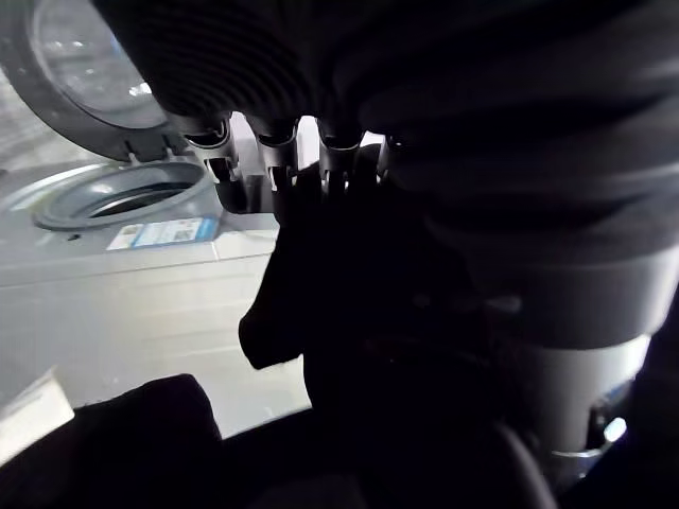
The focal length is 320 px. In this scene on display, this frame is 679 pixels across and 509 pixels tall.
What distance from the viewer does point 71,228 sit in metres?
0.43

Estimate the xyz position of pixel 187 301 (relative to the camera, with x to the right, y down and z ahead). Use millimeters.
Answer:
(-225, 52, 451)

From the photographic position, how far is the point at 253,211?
0.15m

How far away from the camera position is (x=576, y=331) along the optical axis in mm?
62

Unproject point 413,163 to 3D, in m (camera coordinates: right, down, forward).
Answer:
(0.013, -0.020, 0.064)

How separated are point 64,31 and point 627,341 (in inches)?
35.28

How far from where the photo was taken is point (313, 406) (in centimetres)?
9.0

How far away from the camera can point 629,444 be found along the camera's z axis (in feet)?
0.30

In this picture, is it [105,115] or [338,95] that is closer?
[338,95]

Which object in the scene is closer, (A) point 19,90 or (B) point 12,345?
(B) point 12,345

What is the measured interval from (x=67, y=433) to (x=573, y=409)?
0.13 meters

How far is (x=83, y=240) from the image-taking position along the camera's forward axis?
0.40m

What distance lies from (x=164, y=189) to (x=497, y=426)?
0.70 metres

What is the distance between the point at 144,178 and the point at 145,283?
0.35 meters

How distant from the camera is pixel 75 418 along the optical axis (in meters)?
0.09

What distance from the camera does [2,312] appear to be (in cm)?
41.5

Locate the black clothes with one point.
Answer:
(361,297)

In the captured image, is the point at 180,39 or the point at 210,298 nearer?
the point at 180,39
